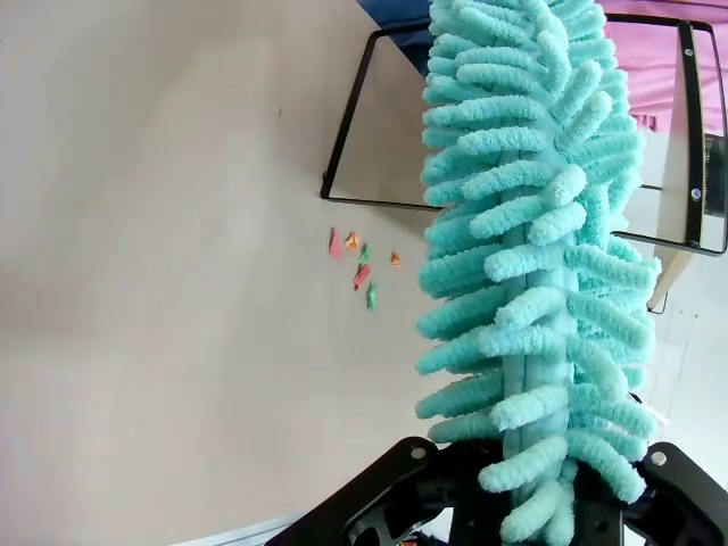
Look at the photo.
camera-to-pixel [122, 528] distance: 12.1 inches
pixel [564, 352] z-depth: 3.6 inches
range pixel [560, 278] to pixel [569, 415]: 1.4 inches
farther item, pixel [170, 520] vs pixel [69, 496]: pixel [170, 520]
estimated depth of pixel [560, 278]: 3.8 inches
pixel [122, 528] / pixel [51, 201] distance: 12.2 inches
